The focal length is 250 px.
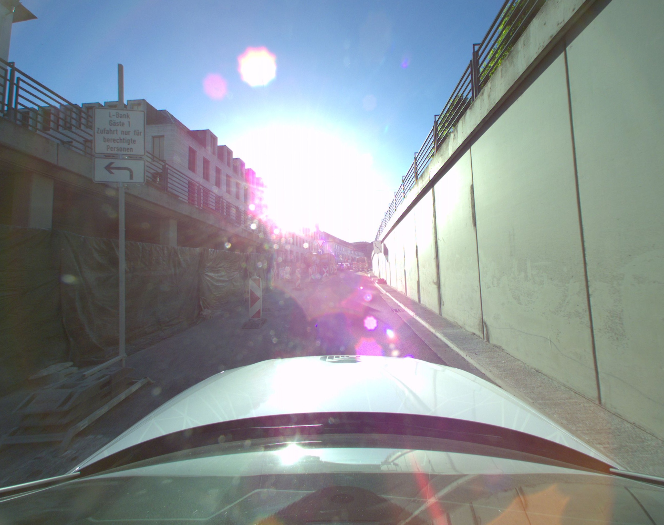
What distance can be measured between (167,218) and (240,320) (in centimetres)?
536

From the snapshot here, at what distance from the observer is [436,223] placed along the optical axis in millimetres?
6584

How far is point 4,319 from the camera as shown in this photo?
2918 millimetres

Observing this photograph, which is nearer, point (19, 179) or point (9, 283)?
point (9, 283)

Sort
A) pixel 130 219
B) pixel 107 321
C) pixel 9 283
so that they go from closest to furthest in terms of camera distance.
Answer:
pixel 9 283, pixel 107 321, pixel 130 219

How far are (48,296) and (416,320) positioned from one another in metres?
6.77

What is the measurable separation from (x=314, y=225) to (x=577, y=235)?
75.7 m

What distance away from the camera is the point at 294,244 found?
60257 millimetres

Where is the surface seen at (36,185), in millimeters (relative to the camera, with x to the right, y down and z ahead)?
(-6303, -1551, 5213)

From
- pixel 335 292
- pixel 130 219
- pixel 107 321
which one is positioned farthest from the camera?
pixel 335 292

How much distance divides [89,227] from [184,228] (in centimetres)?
361

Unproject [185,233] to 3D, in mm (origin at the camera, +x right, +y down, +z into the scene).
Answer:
(-7793, -1400, 12777)

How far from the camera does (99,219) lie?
9.47 meters

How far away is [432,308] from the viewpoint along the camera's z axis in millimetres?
7174

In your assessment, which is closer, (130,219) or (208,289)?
(208,289)

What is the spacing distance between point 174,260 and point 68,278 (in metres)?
2.19

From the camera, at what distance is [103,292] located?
13.6 ft

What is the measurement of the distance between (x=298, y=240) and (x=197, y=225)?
5246 centimetres

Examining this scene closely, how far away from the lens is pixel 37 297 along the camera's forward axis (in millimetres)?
3230

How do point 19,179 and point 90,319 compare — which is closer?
point 90,319

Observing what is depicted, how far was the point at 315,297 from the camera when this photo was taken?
10909mm

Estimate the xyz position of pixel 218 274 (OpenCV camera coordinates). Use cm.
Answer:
(-378, 44, 798)

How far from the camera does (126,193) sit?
7000 mm
